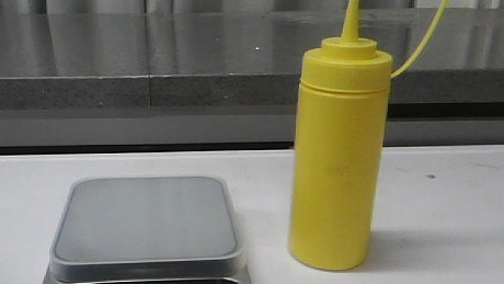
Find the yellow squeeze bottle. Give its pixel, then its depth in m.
(345, 84), 0.368 m
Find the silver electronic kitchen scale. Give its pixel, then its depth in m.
(147, 276), 0.378 m
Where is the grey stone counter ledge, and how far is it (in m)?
(478, 59), 1.218 m
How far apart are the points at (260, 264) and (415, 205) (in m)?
0.190
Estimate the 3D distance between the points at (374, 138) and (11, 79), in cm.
42.4
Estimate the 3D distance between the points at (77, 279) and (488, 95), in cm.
53.2
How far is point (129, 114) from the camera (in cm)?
66.2
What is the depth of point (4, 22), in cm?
129.0
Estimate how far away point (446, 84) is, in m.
0.630
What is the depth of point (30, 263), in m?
0.439
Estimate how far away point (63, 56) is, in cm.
124.5
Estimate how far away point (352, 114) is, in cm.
37.3
